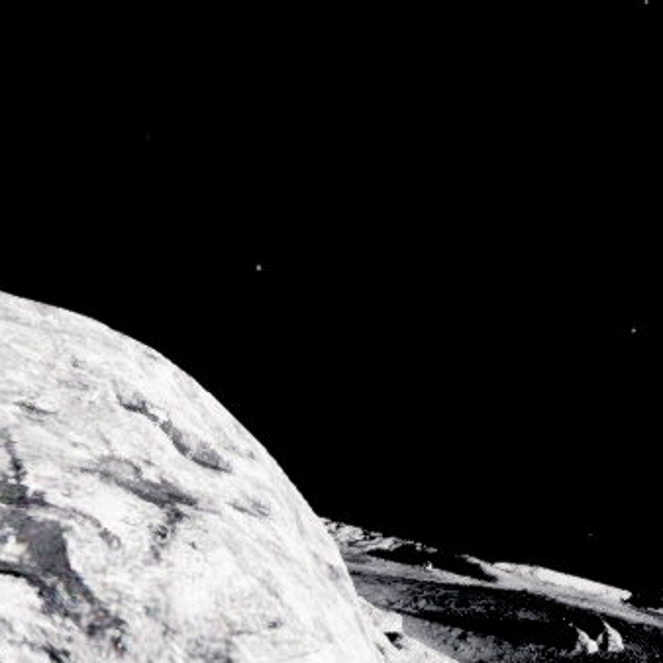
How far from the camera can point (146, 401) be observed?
222 inches

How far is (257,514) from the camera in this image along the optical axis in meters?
5.45

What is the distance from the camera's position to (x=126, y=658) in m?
2.94

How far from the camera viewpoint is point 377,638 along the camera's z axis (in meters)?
11.4

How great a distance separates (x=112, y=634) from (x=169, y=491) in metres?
1.77

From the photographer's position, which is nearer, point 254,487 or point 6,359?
point 6,359

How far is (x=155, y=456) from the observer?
16.4 feet

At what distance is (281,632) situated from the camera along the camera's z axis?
12.8 feet

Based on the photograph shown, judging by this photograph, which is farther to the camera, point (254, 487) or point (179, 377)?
point (179, 377)

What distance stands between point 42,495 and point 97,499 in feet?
1.23

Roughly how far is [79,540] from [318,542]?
4093 millimetres

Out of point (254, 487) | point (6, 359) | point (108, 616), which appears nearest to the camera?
point (108, 616)

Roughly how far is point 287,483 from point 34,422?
12.8 ft

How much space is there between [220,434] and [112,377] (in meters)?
1.52

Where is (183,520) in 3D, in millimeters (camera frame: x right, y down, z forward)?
(-1071, 1373, 4267)

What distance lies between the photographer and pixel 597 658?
2292 inches

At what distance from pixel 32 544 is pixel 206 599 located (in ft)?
3.72

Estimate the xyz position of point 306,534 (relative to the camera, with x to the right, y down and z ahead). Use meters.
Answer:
(-0.30, 2.34, 6.94)

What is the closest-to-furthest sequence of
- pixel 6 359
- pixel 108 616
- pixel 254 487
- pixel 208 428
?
pixel 108 616, pixel 6 359, pixel 254 487, pixel 208 428

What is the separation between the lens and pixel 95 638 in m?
2.89

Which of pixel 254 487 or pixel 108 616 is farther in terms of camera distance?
pixel 254 487

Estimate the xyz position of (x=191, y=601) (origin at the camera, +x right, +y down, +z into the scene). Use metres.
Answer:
(-0.86, 1.65, 3.57)

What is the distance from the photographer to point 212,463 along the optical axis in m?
5.87
